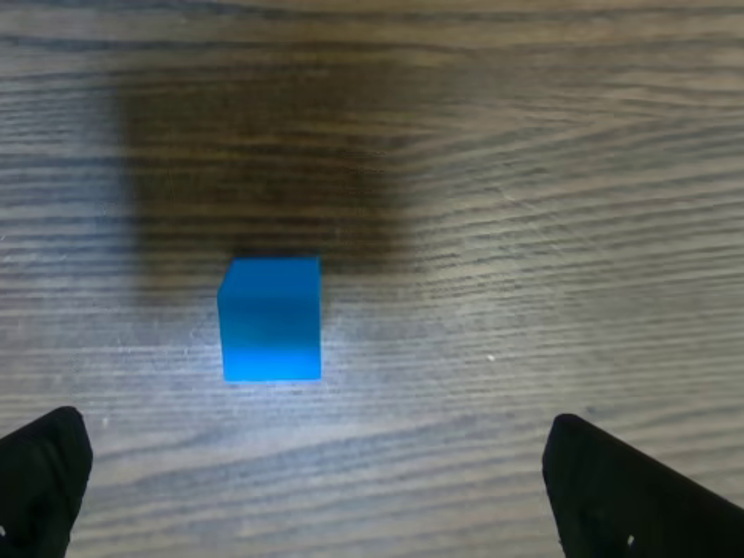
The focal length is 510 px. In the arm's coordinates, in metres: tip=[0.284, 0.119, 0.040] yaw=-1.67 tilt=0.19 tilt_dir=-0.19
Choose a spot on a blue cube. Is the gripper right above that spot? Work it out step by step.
Blue cube: at (272, 316)
Where the gripper would land: (314, 364)
Offset right in the picture ≈ -0.011 m
Offset up in the picture ≈ 0.013 m
Picture right, in the arm's axes = (cos(yaw), sin(yaw)) = (cos(-1.67), sin(-1.67)) = (-0.099, -0.995)
Picture up, in the arm's axes = (-sin(yaw), cos(yaw)) = (0.995, -0.099)
Move = offset right * picture right + offset up * picture up = -0.011 * (-0.099, -0.995) + 0.013 * (0.995, -0.099) = (0.014, 0.010) m
New position = tip + move = (0.284, 0.119) + (0.014, 0.010) = (0.298, 0.129) m
Length of the move = sqrt(0.014^2 + 0.010^2) = 0.017 m
Lined up (within 0.02 m)? 0.017 < 0.02, so yes
